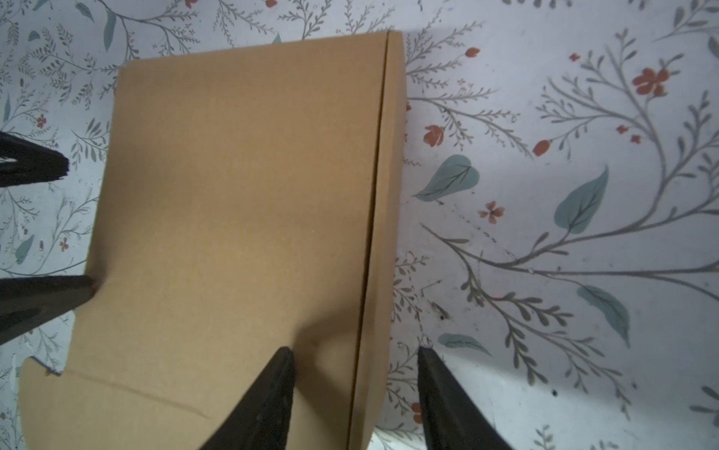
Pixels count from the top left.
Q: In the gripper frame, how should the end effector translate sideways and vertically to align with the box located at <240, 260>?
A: Left 4.8 cm; up 2.8 cm
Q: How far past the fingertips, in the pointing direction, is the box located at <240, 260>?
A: About 2.2 cm
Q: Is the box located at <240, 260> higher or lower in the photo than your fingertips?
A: Higher
